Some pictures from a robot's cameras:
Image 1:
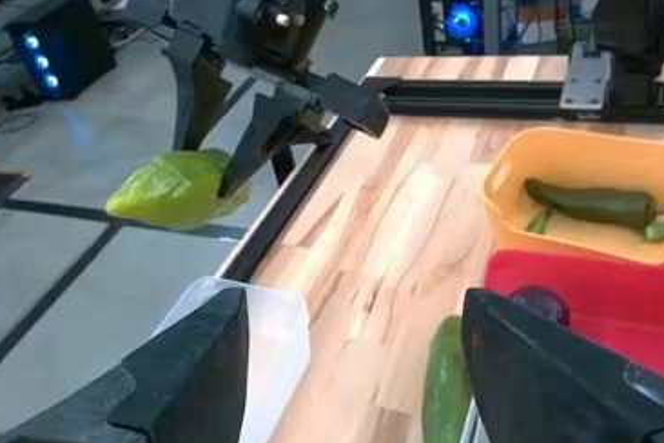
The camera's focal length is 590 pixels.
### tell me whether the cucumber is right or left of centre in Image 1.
right

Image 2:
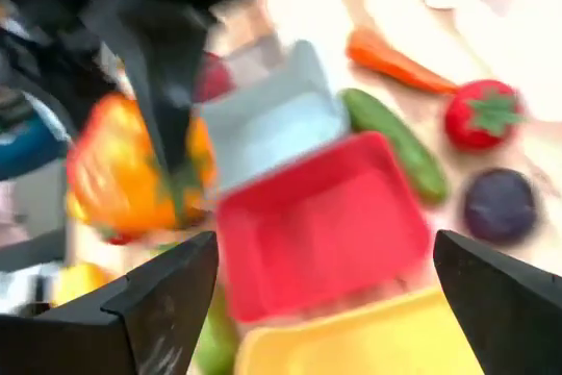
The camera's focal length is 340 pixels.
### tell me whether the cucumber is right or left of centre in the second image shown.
right

